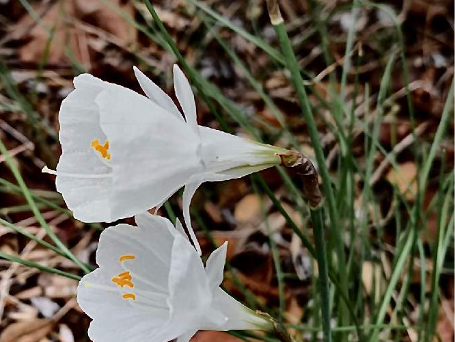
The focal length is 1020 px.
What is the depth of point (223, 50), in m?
0.309
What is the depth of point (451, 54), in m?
0.315
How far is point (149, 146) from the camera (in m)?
0.154
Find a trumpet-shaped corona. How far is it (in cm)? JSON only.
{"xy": [142, 149], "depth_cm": 15.4}
